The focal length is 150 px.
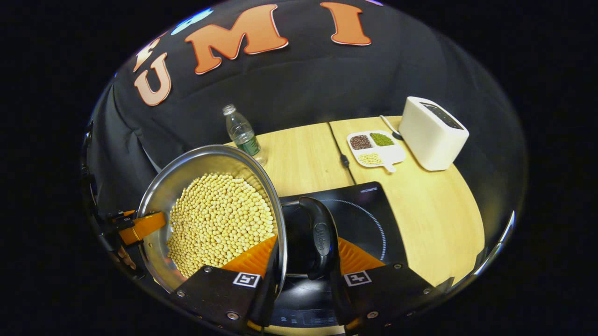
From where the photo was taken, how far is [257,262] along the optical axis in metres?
0.085

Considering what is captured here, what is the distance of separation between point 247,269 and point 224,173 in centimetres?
16.3

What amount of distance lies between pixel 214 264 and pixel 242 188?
0.413 feet

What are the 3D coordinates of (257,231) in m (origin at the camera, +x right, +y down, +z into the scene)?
(-0.048, 0.077, 0.153)

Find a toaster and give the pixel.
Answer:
(432, 133)

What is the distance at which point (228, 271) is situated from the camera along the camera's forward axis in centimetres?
6.3

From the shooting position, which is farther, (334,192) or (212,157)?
(334,192)

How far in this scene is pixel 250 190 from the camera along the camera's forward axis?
0.186m

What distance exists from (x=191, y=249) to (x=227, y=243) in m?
0.069

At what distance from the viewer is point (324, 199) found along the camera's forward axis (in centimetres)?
26.1

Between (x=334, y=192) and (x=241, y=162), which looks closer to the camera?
(x=241, y=162)

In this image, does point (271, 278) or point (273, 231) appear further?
point (273, 231)

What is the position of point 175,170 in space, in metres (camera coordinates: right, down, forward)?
(-0.194, -0.002, 0.173)

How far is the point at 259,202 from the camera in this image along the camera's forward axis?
17.4cm

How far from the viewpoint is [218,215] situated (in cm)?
16.7

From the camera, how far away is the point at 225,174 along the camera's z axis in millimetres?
201

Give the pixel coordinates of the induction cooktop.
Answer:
(364, 219)

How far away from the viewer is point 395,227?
7.75 inches

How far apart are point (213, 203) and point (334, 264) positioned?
172mm
